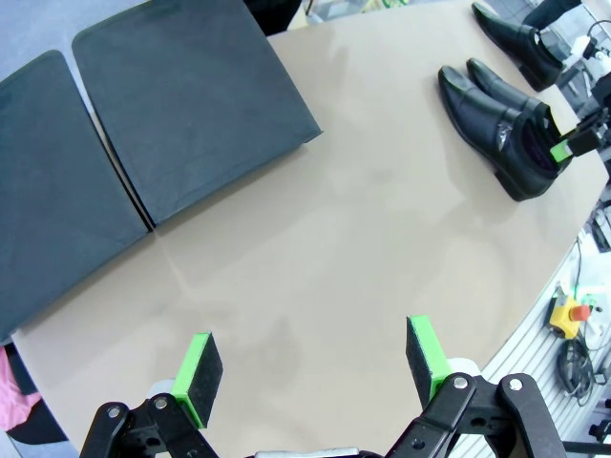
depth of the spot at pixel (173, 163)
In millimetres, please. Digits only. 330
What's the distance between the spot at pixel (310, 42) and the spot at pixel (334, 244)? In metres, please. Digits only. 0.33
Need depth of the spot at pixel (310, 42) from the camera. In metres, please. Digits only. 0.50
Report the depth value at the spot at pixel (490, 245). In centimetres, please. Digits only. 49
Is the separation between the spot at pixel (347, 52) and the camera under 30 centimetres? Nope
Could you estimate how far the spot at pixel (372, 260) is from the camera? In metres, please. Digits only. 0.43
